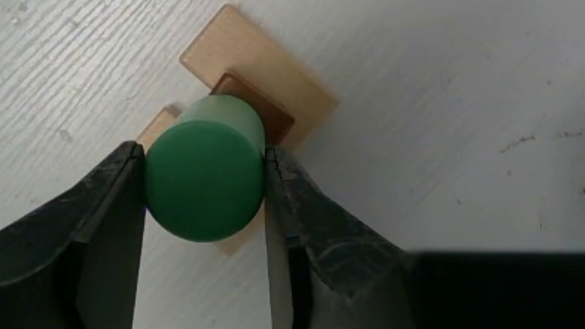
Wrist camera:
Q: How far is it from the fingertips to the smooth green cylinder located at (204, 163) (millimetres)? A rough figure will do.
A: 7 millimetres.
